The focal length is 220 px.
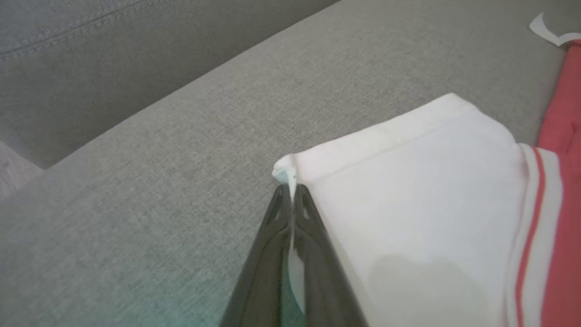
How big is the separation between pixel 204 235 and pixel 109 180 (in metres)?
0.05

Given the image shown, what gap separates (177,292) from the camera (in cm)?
8.1

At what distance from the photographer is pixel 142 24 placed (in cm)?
21.6

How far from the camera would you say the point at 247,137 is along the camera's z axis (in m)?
0.11

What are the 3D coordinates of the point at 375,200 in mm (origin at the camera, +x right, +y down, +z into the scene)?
(40, 13, 104)

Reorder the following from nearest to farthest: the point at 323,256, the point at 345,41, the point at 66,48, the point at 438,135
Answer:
the point at 323,256 < the point at 438,135 < the point at 345,41 < the point at 66,48

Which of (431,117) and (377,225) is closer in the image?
(377,225)

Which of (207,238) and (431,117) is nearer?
(207,238)

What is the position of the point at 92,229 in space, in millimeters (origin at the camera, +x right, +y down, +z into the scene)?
(-83, 23, 89)

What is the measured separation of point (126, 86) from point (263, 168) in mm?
228

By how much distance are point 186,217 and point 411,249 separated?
98mm

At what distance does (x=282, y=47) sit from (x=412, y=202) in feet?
0.42

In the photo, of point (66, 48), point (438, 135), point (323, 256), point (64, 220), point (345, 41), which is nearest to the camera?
point (323, 256)

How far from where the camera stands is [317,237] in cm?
7.3

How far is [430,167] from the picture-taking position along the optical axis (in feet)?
0.37

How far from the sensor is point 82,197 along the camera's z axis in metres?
0.10

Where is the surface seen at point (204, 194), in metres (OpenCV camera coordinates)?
(-0.039, 0.009, 0.099)

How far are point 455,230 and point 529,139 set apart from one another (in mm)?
98

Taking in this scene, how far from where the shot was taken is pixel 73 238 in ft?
0.28

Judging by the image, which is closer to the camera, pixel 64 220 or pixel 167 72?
pixel 64 220

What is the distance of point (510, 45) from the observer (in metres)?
0.18

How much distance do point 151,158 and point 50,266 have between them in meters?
0.06

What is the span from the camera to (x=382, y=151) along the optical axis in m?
0.12
